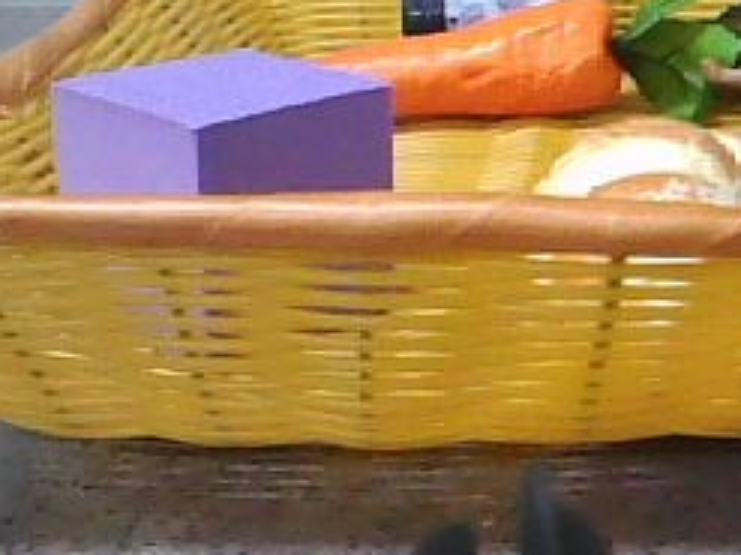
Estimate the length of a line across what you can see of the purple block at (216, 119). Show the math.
Real size: about 8.1 cm
Edge pixels: (55, 119), (391, 119)
Size in the image = 391 - 55 = 336 px
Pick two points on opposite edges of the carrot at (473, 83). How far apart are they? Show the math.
Real size: about 3.2 cm
Edge pixels: (461, 29), (481, 116)
Size in the image = sqrt((481 - 461)^2 + (116 - 29)^2) = 89 px
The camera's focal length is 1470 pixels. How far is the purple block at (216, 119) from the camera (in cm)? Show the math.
Depth = focal length * real size / size in the image = 1470 * 8.1 / 336 = 35.4 cm
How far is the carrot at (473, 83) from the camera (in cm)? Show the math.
Depth = focal length * real size / size in the image = 1470 * 3.2 / 89 = 52.9 cm
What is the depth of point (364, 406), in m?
0.292
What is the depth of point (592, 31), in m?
0.520
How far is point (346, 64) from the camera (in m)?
0.531
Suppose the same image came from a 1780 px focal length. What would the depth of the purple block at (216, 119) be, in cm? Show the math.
Depth = focal length * real size / size in the image = 1780 * 8.1 / 336 = 42.9 cm
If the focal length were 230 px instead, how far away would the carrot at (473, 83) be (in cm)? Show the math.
Depth = focal length * real size / size in the image = 230 * 3.2 / 89 = 8.3 cm
